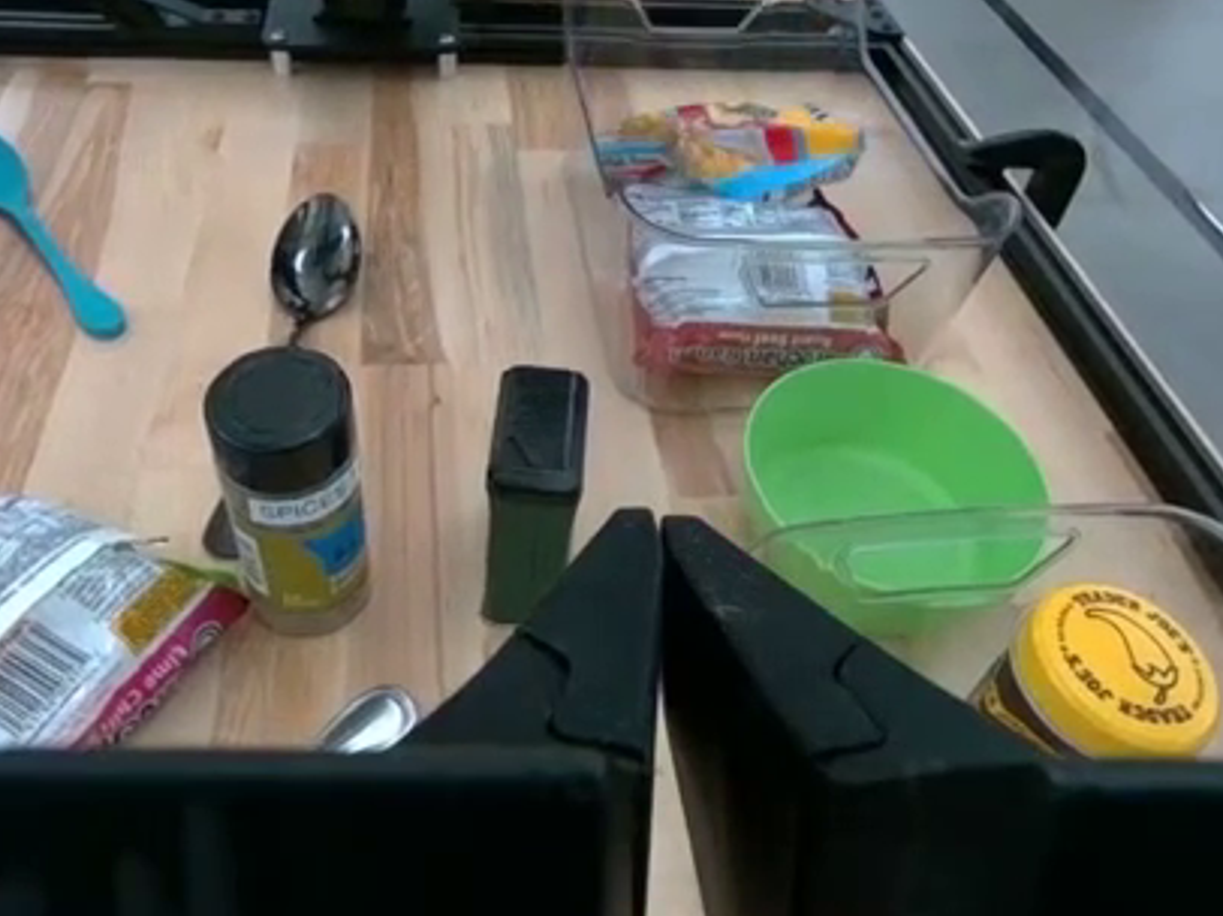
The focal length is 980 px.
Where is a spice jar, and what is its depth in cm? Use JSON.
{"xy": [1101, 685], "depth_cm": 24.3}
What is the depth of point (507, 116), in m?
0.625
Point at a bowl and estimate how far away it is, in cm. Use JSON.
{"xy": [875, 441], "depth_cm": 43.5}
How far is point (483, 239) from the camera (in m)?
0.534
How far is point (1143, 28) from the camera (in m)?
3.046
